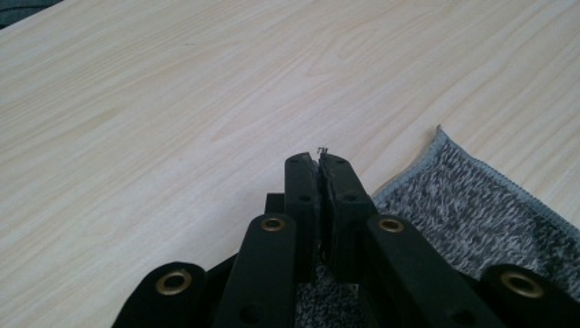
Question: Pick the nearer of pixel (222, 108) and pixel (396, 250). Format: JSON
Answer: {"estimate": "pixel (396, 250)"}

Question: Estimate how far from the lens the cloth at pixel (471, 198) is. Measure in centimetres. Roughly is fine. Format: JSON
Answer: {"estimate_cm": 16}

Question: Less than 39 centimetres between the lens and pixel (54, 71)? Format: JSON
Answer: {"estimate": true}

Question: Is pixel (116, 264) out past 30 centimetres from the camera? Format: JSON
Answer: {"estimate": false}

Question: What distance separates pixel (248, 166) from the camera in centimetres? Roughly is fine. Format: JSON
Answer: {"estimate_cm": 17}

Question: Work out how far pixel (149, 105) is from the camera's viewpoint. Measure in centimetres. Roughly is fine. Format: JSON
Answer: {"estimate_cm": 19}

Question: Does the gap between the lens and pixel (558, 264) exceed 22 centimetres? Format: JSON
Answer: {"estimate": false}

Question: How far is the cloth at pixel (471, 198) from pixel (248, 166) in centimetres? Roughly is fine. Format: JSON
Answer: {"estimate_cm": 12}

